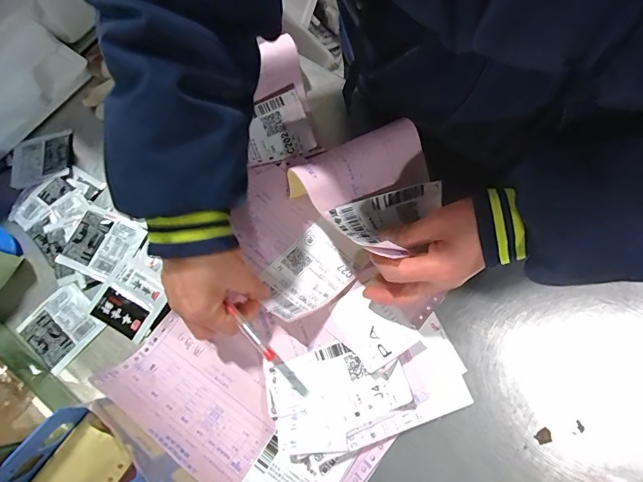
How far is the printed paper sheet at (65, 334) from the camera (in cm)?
41.9
